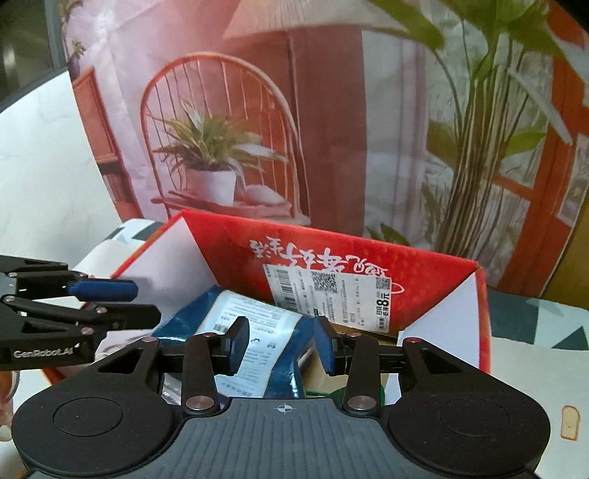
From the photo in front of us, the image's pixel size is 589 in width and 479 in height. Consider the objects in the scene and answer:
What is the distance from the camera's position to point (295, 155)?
477 millimetres

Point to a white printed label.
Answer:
(250,316)

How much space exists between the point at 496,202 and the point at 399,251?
29.1 centimetres

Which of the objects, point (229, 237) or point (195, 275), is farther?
point (195, 275)

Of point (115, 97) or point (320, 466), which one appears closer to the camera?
point (320, 466)

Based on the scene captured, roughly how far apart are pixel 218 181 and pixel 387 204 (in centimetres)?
36.9

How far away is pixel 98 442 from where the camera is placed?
36 millimetres

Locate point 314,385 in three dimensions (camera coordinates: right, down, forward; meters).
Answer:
(0.033, 0.134, 0.267)

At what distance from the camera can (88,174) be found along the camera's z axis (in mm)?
925

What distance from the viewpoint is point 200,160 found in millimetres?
580

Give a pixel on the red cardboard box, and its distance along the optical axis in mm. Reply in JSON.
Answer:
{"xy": [423, 272], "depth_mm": 218}

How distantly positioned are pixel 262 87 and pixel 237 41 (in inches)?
4.01

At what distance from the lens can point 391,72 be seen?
30.9 centimetres

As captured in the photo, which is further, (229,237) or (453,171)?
(453,171)

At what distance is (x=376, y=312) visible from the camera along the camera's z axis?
273 millimetres

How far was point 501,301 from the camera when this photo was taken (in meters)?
0.311

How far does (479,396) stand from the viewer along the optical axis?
0.049 m

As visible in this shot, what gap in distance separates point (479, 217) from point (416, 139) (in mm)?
171

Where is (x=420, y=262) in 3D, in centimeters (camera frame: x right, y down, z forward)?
(11.7, 0.4, 21.3)
